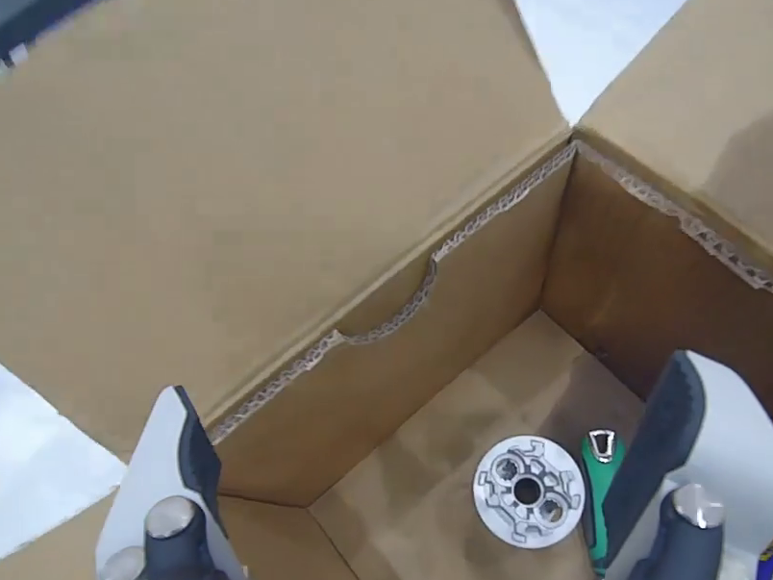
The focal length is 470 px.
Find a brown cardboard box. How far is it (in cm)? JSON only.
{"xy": [358, 233], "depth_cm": 17.9}
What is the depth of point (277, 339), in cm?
17.6
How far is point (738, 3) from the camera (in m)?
0.183
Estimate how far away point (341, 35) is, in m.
0.156
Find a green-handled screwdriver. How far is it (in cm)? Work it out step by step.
Location: (601, 448)
Edge pixels: (588, 546), (606, 429)
Apparent size = sqrt((606 - 588)**2 + (546 - 429)**2) = 118 px
Physical size ~ 7.0 cm
Distance from the camera = focal length * physical size / apparent size = 470 * 7.0 / 118 = 27.9 cm
